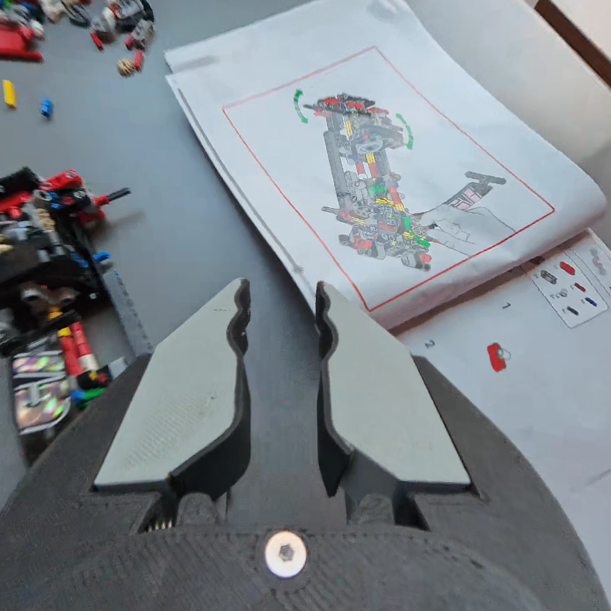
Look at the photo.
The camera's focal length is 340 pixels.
Prompt: For my depth test, please say which of the open booklet at (384,158) and the brick model at (25,264) is the farther object.
Response: The open booklet.

Prompt: For my depth test, please say which of the spot at pixel (367,550) and the spot at pixel (223,56) is the farther object.
Response: The spot at pixel (223,56).

Prompt: For my depth test, please say which of the spot at pixel (195,118) and the spot at pixel (174,535) is the farther object.
Response: The spot at pixel (195,118).

Prompt: For my depth test, please say which of the spot at pixel (64,586) and the spot at pixel (470,139) is the farther object.
Response: The spot at pixel (470,139).

